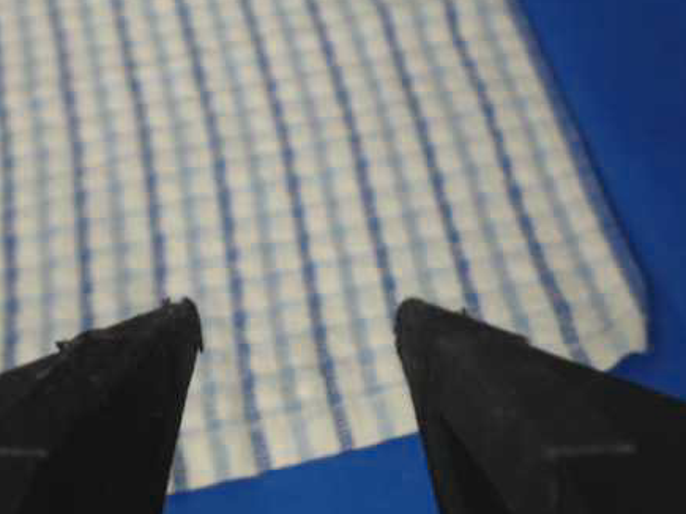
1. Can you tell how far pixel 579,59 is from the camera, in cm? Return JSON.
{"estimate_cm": 42.2}
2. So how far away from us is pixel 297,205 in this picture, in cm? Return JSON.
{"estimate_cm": 38.6}
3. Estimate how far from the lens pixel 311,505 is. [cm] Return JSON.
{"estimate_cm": 32.3}
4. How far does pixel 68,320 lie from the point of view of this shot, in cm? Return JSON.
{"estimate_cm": 35.5}
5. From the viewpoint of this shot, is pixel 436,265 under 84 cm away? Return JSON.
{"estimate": true}
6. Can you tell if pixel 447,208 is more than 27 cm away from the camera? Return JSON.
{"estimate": true}
